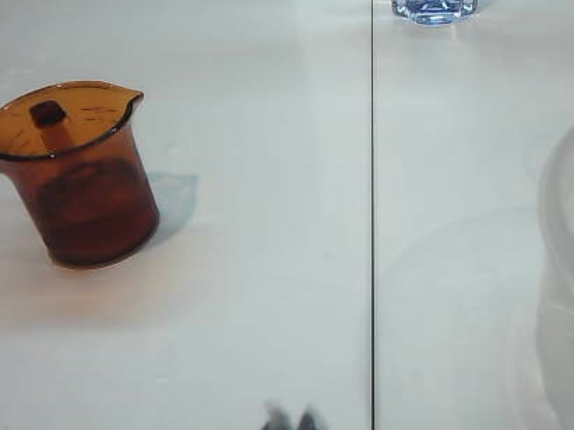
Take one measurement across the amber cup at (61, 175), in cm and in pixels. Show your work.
Physical size ≈ 8.0 cm
Edge pixels: (49, 86), (74, 268)
Apparent size = sqrt((74 - 49)^2 + (268 - 86)^2) = 184 px
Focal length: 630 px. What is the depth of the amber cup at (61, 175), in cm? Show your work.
Depth = focal length * physical size / apparent size = 630 * 8.0 / 184 = 27.4 cm
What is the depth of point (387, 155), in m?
0.33
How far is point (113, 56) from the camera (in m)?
0.43
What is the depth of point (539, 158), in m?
0.32
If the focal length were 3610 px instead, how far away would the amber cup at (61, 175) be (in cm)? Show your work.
Depth = focal length * physical size / apparent size = 3610 * 8.0 / 184 = 157.0 cm
